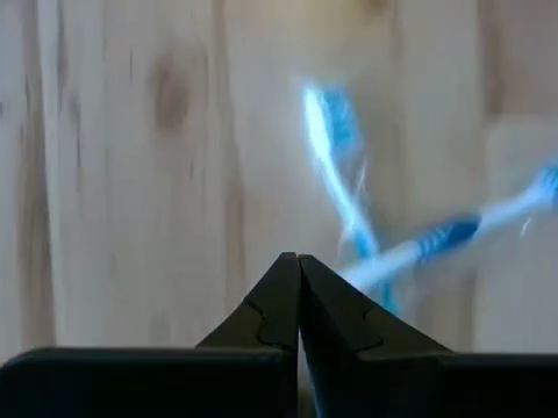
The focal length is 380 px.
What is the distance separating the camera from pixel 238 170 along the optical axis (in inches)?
7.44

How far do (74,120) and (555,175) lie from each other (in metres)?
0.24

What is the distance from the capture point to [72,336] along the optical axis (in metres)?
0.18

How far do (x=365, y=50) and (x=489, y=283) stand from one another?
0.435 ft

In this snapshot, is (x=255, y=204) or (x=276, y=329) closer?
(x=276, y=329)

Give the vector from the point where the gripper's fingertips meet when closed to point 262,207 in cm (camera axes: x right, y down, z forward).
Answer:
(-1.4, -2.1, 7.9)

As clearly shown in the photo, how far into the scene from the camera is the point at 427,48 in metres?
0.19

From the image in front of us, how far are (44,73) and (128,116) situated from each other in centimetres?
4.9

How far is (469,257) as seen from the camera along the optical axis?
19.1 centimetres

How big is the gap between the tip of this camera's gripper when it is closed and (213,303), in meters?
0.09

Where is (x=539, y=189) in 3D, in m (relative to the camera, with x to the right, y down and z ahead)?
(0.130, -0.009, 0.192)

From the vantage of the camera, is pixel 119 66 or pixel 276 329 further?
pixel 119 66

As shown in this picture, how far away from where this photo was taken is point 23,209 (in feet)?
0.61

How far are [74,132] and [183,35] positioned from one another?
0.07m

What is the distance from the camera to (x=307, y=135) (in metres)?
0.19

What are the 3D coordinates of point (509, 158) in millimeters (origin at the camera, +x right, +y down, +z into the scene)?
(115, -25, 193)

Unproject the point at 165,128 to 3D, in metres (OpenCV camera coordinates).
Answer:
(-0.058, -0.041, 0.188)

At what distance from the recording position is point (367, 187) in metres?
0.19

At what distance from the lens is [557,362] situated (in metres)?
0.04

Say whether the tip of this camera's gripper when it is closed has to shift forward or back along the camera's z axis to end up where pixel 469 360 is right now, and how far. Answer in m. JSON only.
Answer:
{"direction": "back", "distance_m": 0.073}

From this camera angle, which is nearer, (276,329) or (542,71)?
(276,329)

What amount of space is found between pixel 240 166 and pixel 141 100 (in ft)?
0.20

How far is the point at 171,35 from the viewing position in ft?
0.62

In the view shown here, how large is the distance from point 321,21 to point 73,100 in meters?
0.13

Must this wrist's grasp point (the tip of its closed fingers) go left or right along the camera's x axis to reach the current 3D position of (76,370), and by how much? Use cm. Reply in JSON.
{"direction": "left", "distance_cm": 2.4}
